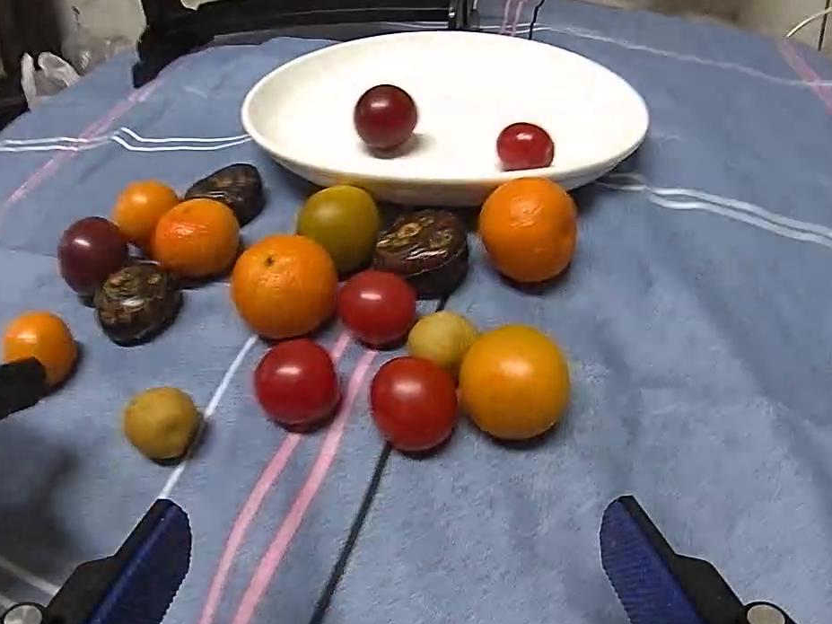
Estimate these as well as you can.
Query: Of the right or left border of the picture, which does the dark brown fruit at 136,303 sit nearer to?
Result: Left.
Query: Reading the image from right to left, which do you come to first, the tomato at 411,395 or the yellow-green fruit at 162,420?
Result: The tomato.
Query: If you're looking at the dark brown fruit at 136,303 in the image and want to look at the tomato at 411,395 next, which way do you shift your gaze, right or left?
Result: Right.
